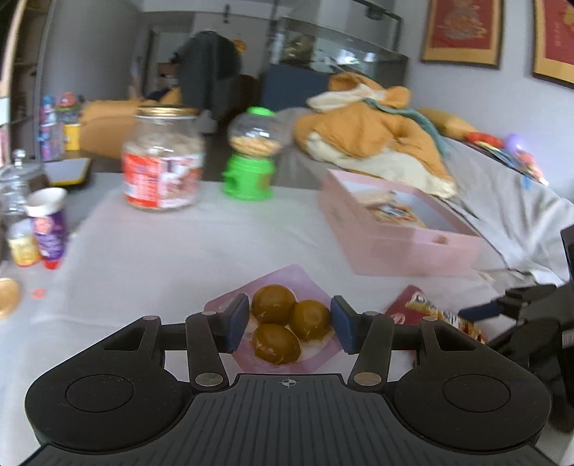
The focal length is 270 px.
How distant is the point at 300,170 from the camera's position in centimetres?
119.3

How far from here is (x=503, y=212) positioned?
0.790 metres

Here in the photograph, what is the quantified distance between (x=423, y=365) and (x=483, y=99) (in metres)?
1.593

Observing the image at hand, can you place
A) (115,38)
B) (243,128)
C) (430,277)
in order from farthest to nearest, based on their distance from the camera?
(115,38) → (243,128) → (430,277)

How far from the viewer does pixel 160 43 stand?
12.751 feet

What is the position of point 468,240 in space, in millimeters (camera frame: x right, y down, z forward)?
(249, 5, 311)

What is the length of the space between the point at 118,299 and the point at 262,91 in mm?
1566

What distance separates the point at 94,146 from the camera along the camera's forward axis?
1.209 m

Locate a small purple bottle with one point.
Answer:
(48, 229)

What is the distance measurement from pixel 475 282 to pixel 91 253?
514 millimetres

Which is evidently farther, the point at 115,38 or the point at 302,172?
the point at 115,38

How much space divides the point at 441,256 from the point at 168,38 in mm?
5909

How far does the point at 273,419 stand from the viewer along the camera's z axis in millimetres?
47

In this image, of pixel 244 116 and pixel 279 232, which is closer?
pixel 279 232

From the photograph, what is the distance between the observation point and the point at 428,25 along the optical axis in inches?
49.46

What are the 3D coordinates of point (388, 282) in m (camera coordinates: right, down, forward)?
(0.118, 0.054, 0.299)

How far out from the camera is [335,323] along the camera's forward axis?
0.414 ft

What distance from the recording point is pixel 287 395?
0.180ft
